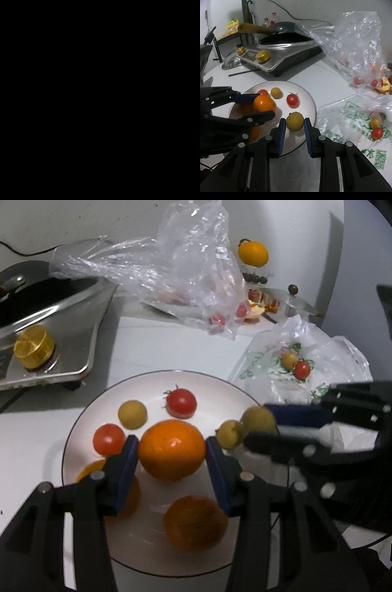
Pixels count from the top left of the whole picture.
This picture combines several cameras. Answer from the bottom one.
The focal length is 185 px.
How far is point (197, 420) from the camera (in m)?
0.178
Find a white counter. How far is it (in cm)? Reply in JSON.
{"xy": [20, 441], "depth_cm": 15.3}
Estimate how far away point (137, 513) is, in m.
0.115
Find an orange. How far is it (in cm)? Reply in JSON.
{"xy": [172, 449], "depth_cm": 10.1}
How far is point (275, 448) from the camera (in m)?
0.096
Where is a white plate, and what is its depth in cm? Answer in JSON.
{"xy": [219, 387], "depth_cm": 17.8}
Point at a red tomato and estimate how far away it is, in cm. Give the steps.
Position in the image: (180, 402)
Edges: (165, 402), (197, 404)
Apparent size = √((197 − 165)² + (404 − 402)²) = 32 px
True size ≈ 2.9 cm
Distance = focal length × true size / apparent size = 185 × 2.9 / 32 = 16.8 cm
